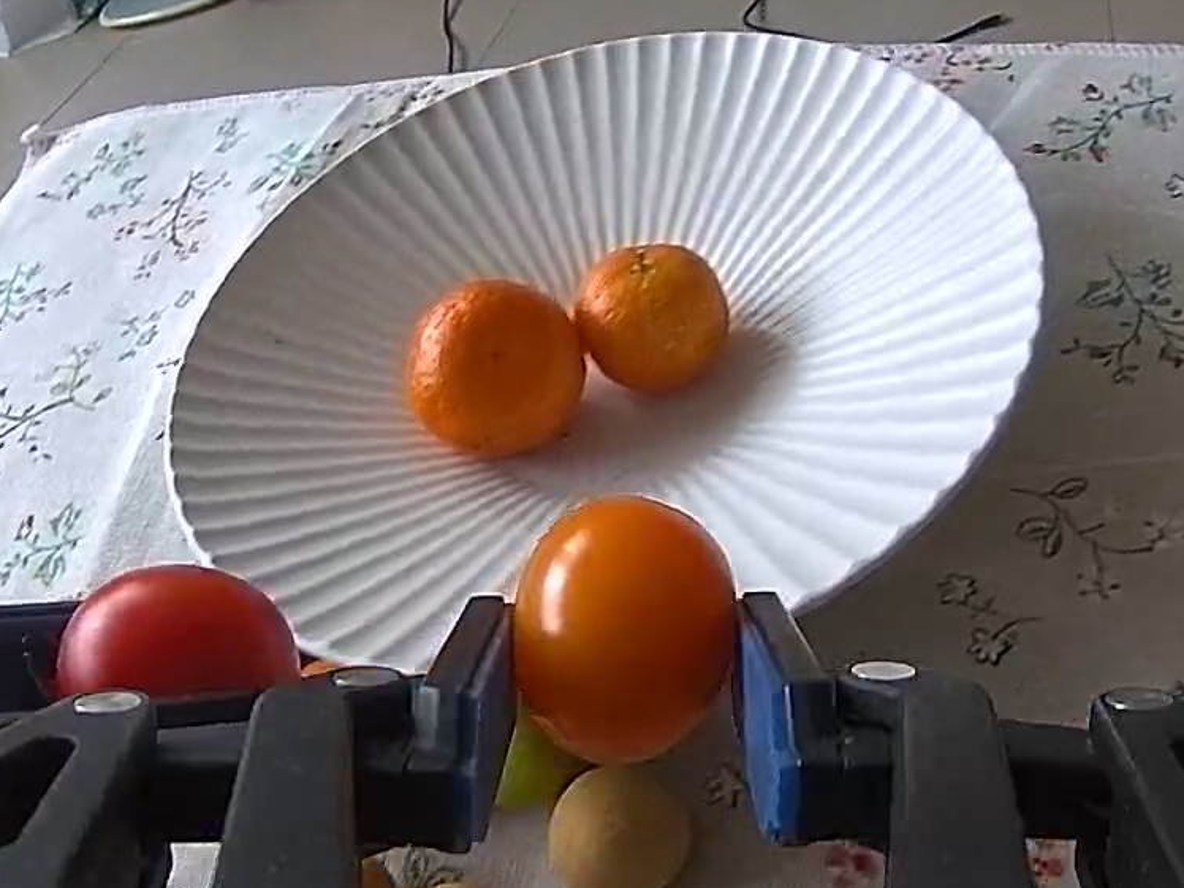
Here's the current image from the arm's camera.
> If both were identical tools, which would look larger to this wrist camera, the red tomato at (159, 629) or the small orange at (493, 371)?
The red tomato
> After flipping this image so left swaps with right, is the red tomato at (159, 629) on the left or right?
Right
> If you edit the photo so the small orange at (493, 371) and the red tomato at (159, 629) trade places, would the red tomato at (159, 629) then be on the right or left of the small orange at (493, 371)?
Right
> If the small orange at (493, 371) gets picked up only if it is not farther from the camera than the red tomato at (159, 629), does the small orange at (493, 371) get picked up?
No
